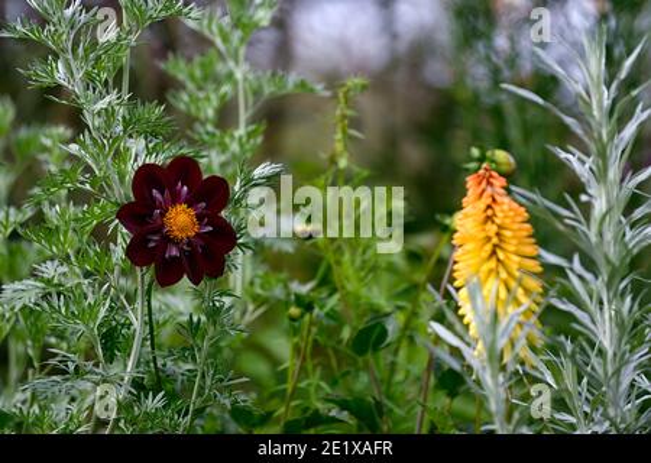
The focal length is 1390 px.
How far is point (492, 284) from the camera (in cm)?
104.1
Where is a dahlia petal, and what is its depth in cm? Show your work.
Position in the image: (184, 177)
Edges: (184, 156), (184, 201)
Apparent size = 201 − 156 = 45 px
Physical size ≈ 3.3 cm
Depth = focal length × physical size / apparent size = 1390 × 3.3 / 45 = 101.9 cm
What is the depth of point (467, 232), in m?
1.043
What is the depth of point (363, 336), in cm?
118.3
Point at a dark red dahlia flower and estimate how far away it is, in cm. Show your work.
Position in the image: (178, 222)
Edges: (159, 165), (197, 284)
Apparent size = √((197 − 159)² + (284 − 165)²) = 125 px
Physical size ≈ 9.2 cm
Depth = focal length × physical size / apparent size = 1390 × 9.2 / 125 = 102.3 cm
